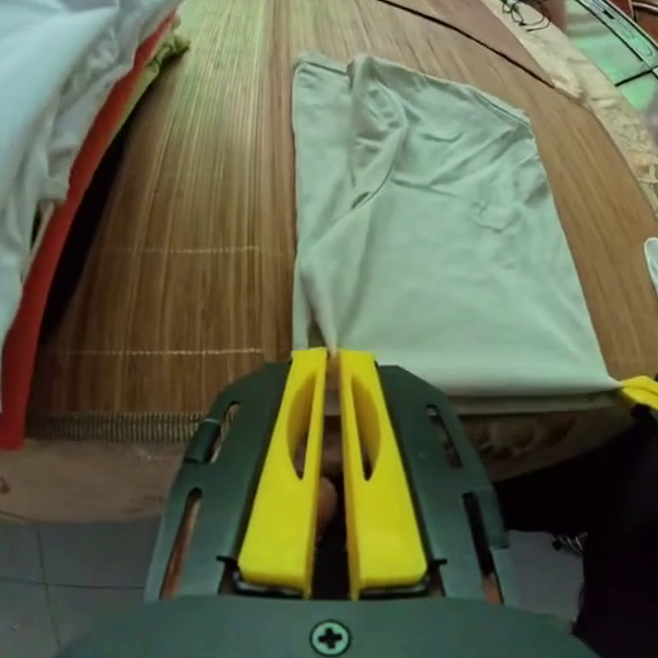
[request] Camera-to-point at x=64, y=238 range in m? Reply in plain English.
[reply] The distance from the camera to the point at x=64, y=238 is 0.179m.
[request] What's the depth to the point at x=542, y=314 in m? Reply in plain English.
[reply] The image puts the point at x=542, y=314 at a depth of 0.327m.
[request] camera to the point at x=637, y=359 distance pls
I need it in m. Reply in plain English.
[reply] The point at x=637, y=359 has a depth from the camera of 0.385m.
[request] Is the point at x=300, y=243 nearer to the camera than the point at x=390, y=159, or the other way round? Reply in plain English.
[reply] Comparing how far the point at x=390, y=159 and the point at x=300, y=243 are from the camera, the nearer is the point at x=300, y=243.
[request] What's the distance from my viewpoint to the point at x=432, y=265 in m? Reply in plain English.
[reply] The camera is separated from the point at x=432, y=265 by 0.291m.
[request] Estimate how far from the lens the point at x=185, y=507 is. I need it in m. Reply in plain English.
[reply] The point at x=185, y=507 is at a depth of 0.069m.
